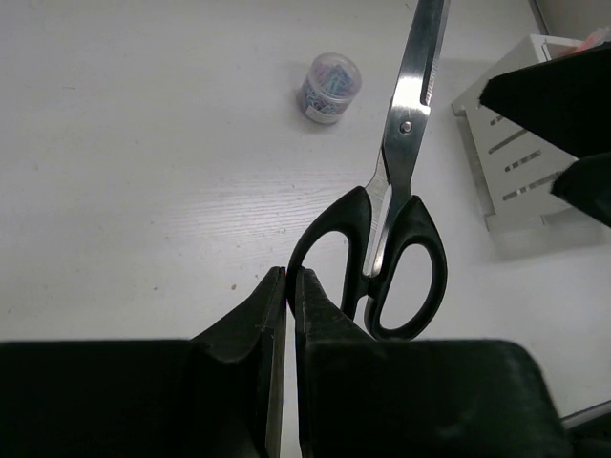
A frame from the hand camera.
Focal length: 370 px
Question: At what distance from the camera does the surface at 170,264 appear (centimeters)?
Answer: Roughly 34.5cm

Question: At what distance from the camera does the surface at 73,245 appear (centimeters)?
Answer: Roughly 32.5cm

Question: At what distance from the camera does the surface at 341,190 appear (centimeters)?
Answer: Roughly 42.3cm

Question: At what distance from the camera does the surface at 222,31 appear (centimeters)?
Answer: Roughly 43.2cm

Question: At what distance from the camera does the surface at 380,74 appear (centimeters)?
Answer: Roughly 48.9cm

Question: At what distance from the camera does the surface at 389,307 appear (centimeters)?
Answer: Roughly 40.2cm

